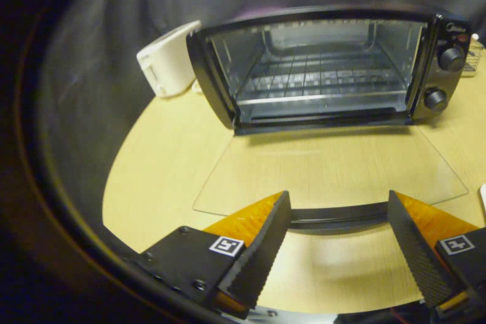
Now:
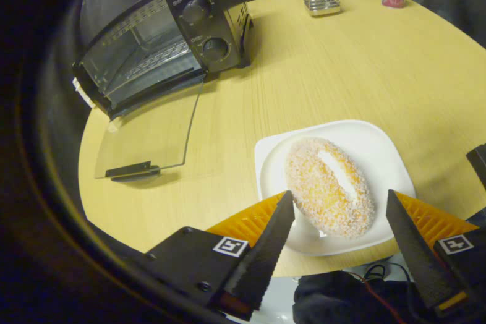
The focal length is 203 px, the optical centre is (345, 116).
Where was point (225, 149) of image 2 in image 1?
[452, 194]
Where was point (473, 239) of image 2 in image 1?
on the gripper
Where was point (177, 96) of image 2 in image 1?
[352, 130]
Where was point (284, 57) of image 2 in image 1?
[459, 114]
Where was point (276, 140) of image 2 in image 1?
out of view
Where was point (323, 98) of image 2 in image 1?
out of view
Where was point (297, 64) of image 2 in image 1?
[474, 124]
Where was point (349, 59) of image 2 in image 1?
out of view
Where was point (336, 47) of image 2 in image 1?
out of view
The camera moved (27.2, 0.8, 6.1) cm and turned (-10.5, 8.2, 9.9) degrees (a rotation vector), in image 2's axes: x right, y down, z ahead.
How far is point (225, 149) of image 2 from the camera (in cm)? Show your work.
Same point in image 1: (452, 194)
Lens distortion: too large to triangulate
Estimated depth ≈ 21.0 cm
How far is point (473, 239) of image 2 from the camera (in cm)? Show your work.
Same point in image 1: it moves with the camera, so can't triangulate
Estimated depth ≈ 6.0 cm
